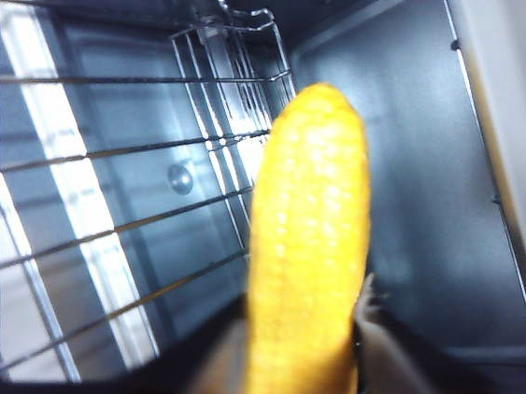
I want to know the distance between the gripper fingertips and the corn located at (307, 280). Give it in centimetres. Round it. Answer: 3
